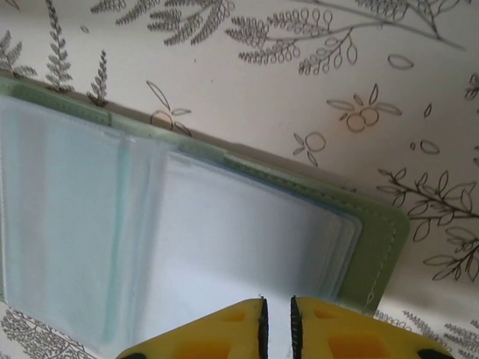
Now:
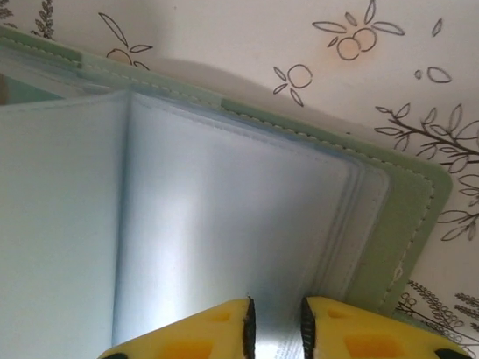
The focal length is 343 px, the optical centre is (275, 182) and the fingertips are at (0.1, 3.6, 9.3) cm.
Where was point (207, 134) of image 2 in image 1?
[225, 183]
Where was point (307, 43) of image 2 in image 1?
[322, 116]
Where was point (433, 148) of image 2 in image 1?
[425, 205]
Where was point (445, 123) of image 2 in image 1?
[434, 185]
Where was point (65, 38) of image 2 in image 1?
[115, 99]
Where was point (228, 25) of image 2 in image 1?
[256, 99]
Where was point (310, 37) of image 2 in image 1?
[324, 112]
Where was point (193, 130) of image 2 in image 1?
[213, 179]
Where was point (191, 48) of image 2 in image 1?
[224, 115]
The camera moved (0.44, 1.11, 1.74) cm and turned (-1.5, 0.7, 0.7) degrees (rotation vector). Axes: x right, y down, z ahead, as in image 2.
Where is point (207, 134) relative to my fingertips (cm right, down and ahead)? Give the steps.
Match in image 1: (225, 183)
Lens distortion: small
Corrected for the turn = (225, 183) rotated by (1.5, -0.7, -0.7) degrees = (221, 175)
Shift in y = 175 - 134 = 41 px
Pixels from centre = 175 - 182 = -7 px
Depth = (focal length * move down - pixels from centre * move ahead) / shift = (343 * 1.11 - (-7) * 1.74) / 41 = (380.73 - (-12.18)) / 41 = 392.91 / 41 = 9.6 cm
Right of the camera = (x - centre x) * depth / focal length = (207 - 275) * 9.6 / 343 = -1.9 cm
Down from the camera = (y - centre y) * depth / focal length = (134 - 182) * 9.6 / 343 = -1.3 cm
Offset = (right, down, depth) - fingertips = (-1.9, -1.3, 9.6) - (0.1, 3.6, 9.3) = (-2.0, -4.9, 0.3) cm
Is that point where the fingertips would close? no
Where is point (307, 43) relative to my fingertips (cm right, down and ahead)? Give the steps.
Match in image 1: (322, 116)
Lens distortion: small
Corrected for the turn = (322, 116) rotated by (1.5, -0.7, -0.7) degrees = (317, 106)
Shift in y = 106 - 43 = 63 px
Pixels from centre = 106 - 182 = -76 px
Depth = (focal length * move down - pixels from centre * move ahead) / shift = (343 * 1.11 - (-76) * 1.74) / 63 = (380.73 - (-132.24)) / 63 = 512.97 / 63 = 8.1 cm
Right of the camera = (x - centre x) * depth / focal length = (307 - 275) * 8.1 / 343 = 0.8 cm
Down from the camera = (y - centre y) * depth / focal length = (43 - 182) * 8.1 / 343 = -3.3 cm
Offset = (right, down, depth) - fingertips = (0.8, -3.3, 8.1) - (0.1, 3.6, 9.3) = (0.7, -6.9, -1.2) cm
Is that point where the fingertips would close? no
